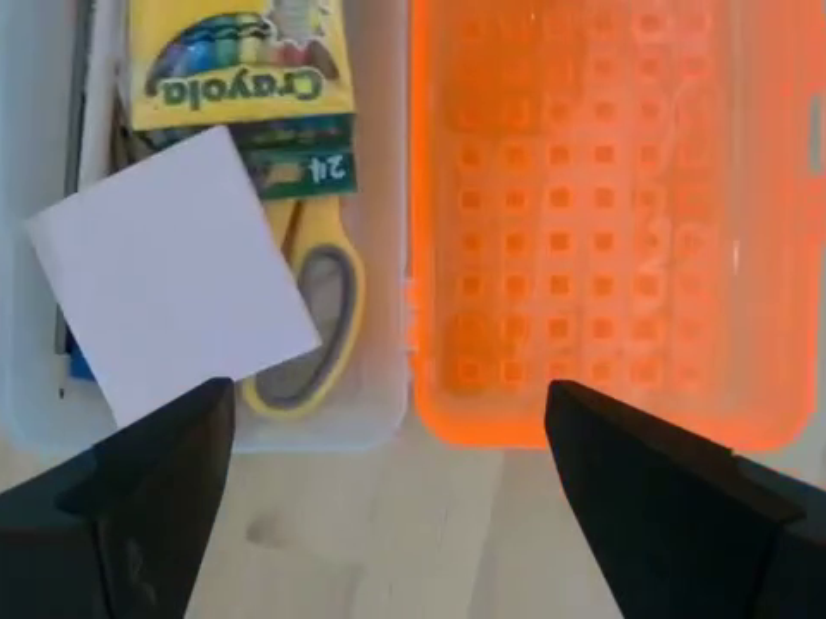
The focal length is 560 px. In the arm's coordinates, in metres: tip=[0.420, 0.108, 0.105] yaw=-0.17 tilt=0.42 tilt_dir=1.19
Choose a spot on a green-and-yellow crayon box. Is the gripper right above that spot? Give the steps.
Green-and-yellow crayon box: at (246, 78)
Where the gripper would land: (336, 373)
Gap right in the image ≈ -0.032 m
Gap up in the image ≈ 0.094 m
Image right, in the arm's axes = (cos(yaw), sin(yaw)) = (cos(-0.17), sin(-0.17)) = (0.986, -0.169)
Image up, in the arm's axes = (-sin(yaw), cos(yaw)) = (0.169, 0.986)
Move = gap right * image right + gap up * image up = -0.032 * (0.986, -0.169) + 0.094 * (0.169, 0.986) = (-0.016, 0.098) m
Target = tip + move = (0.420, 0.108) + (-0.016, 0.098) = (0.404, 0.206) m
Length of the move = sqrt((-0.016)^2 + 0.098^2) = 0.099 m
Lined up (within 0.02 m)? 0.099 >= 0.02, so no
